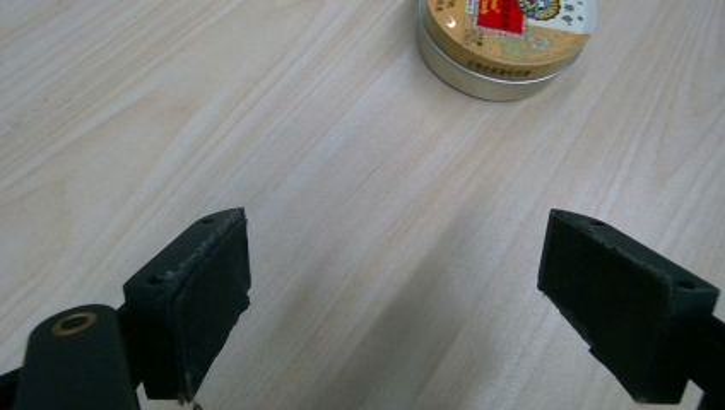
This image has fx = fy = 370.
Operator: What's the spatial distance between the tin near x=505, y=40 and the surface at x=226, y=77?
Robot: 114 millimeters
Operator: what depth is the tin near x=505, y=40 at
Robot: 142 millimeters
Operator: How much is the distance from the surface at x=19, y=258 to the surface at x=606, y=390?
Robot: 208 millimeters
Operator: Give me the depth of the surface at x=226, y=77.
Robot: 158 millimeters
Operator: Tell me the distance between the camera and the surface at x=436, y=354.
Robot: 126 millimeters
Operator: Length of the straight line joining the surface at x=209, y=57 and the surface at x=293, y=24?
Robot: 40 millimeters
